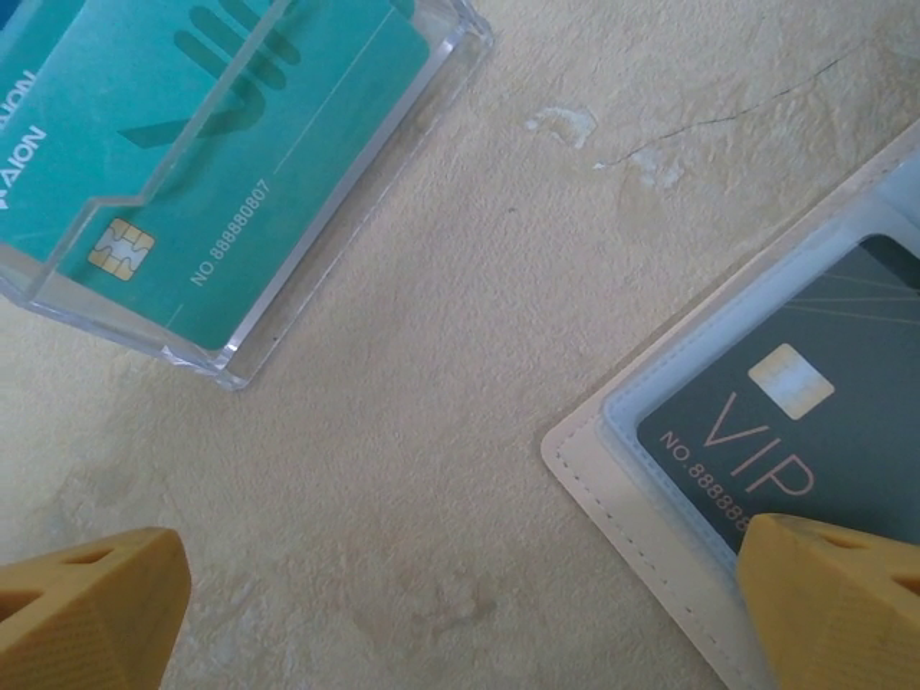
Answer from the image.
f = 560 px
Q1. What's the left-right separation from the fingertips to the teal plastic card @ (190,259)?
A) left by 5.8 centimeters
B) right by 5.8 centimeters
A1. A

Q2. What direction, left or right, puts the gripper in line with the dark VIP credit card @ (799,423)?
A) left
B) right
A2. B

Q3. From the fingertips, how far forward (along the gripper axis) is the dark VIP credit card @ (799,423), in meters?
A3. 0.012 meters.

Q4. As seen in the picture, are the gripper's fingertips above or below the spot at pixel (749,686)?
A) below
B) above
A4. B

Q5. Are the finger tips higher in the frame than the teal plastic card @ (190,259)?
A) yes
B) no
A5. B

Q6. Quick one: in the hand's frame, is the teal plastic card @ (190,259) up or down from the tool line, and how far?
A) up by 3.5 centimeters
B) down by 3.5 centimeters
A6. A

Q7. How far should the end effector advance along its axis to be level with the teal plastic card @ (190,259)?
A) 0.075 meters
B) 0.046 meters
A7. B

